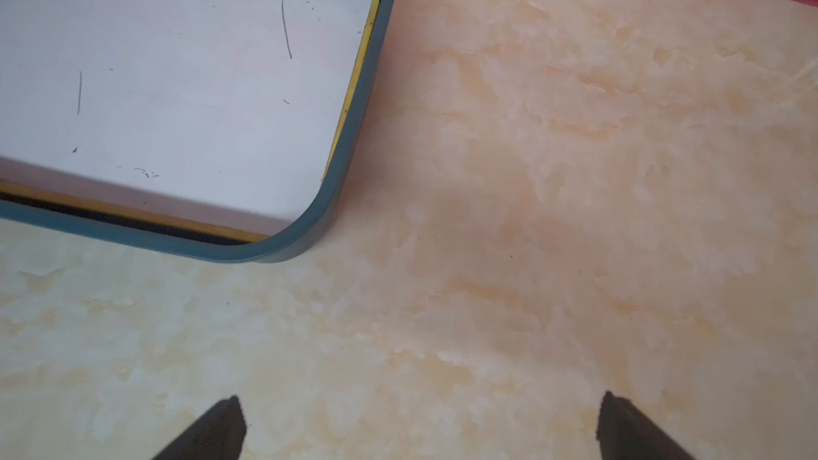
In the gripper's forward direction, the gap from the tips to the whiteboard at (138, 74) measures 21.3 cm.
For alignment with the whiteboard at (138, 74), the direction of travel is left.
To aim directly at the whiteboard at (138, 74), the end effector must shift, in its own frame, up.
